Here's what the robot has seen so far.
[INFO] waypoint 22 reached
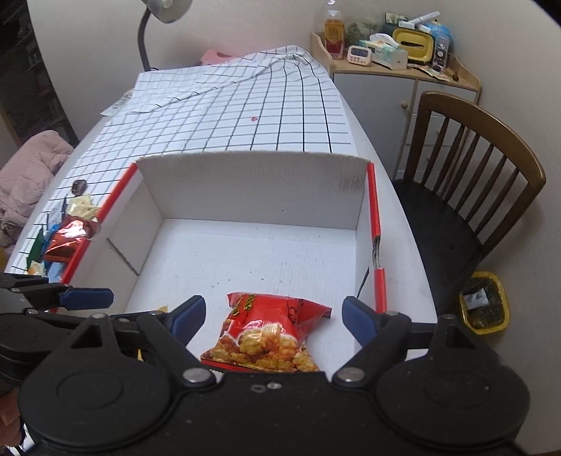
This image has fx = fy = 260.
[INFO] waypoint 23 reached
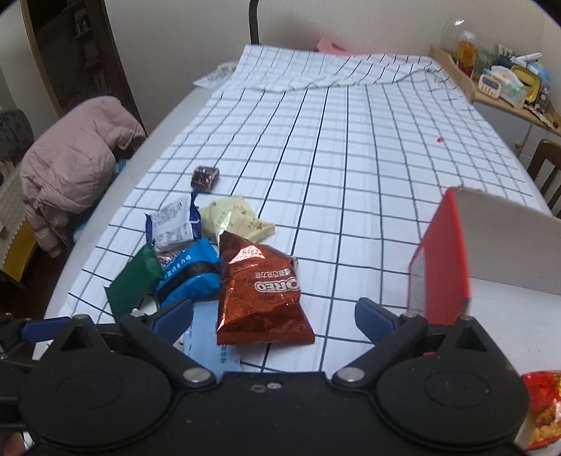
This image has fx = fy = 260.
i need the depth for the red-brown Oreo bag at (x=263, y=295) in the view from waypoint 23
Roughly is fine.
Looks like 19 centimeters.

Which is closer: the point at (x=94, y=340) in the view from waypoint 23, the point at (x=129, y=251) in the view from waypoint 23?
The point at (x=94, y=340) in the view from waypoint 23, I think.

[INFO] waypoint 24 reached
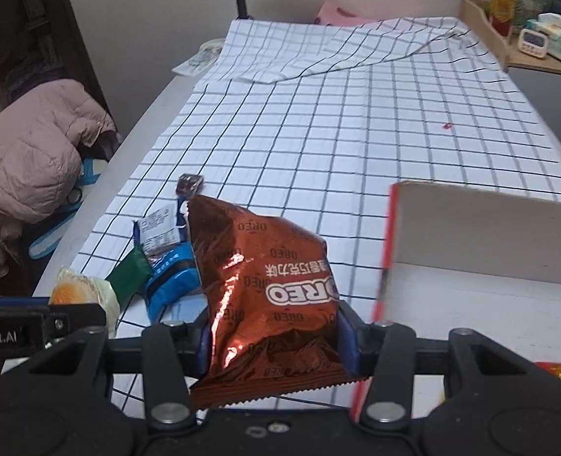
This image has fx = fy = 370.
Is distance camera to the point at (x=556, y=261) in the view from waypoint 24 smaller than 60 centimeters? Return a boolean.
true

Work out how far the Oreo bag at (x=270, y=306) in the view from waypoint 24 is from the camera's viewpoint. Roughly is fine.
Approximately 12 centimeters.

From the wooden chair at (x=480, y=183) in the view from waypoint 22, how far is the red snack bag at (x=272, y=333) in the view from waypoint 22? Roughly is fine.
roughly 84 centimeters

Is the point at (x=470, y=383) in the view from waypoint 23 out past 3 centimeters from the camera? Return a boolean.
true

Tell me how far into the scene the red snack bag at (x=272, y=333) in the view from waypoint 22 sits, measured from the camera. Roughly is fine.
Estimated at 19 centimeters.

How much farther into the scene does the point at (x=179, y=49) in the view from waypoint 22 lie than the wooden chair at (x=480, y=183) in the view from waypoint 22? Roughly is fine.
Something like 20 centimeters.

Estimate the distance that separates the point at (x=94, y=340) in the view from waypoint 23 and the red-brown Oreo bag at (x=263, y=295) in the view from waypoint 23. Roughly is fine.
My estimate is 14 centimeters.

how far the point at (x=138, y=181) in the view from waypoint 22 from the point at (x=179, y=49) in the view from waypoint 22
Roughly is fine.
Looks like 94 centimeters.

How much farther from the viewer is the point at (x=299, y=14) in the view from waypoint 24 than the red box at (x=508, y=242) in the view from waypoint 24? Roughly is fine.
Something like 67 centimeters.

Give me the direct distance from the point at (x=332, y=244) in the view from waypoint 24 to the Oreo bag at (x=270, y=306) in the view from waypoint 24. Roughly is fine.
I'd say 30 centimeters.

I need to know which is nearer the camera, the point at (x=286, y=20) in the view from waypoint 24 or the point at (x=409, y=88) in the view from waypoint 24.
It looks like the point at (x=409, y=88) in the view from waypoint 24 is nearer.

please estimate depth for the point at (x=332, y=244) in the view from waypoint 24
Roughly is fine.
I'd estimate 42 centimeters.

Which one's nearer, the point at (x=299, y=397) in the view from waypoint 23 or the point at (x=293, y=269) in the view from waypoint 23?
The point at (x=299, y=397) in the view from waypoint 23 is the nearer one.

